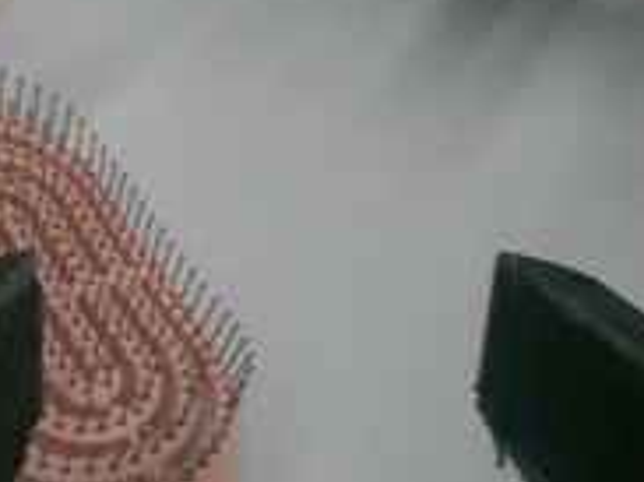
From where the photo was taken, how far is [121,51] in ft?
0.888

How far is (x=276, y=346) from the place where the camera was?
0.212m

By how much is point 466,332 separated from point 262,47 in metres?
0.136

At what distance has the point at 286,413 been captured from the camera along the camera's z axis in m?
0.200

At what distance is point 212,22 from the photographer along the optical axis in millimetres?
298

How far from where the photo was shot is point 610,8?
0.404 meters

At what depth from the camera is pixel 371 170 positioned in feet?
0.892

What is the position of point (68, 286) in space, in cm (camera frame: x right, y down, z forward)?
(-6.4, 1.2, 18.7)

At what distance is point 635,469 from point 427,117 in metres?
0.234

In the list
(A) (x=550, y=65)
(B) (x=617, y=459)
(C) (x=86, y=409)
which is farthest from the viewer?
(A) (x=550, y=65)

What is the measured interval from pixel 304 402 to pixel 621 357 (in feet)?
0.430

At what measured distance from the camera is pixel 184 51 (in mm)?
282

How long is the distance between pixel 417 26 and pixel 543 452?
0.900 ft

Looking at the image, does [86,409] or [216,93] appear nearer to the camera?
[86,409]

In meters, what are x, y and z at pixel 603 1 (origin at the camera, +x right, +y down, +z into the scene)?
(0.137, -0.119, 0.407)

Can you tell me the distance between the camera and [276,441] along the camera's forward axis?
194 millimetres

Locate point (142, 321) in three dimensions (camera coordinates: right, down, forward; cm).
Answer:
(-4.6, 2.1, 18.9)

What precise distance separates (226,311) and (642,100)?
232 millimetres

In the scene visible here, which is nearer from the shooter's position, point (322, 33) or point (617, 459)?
point (617, 459)

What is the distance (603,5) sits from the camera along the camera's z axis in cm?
40.4

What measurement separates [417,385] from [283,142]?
96mm

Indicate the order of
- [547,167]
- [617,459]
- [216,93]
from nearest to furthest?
[617,459], [216,93], [547,167]

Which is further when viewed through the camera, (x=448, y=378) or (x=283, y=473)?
(x=448, y=378)
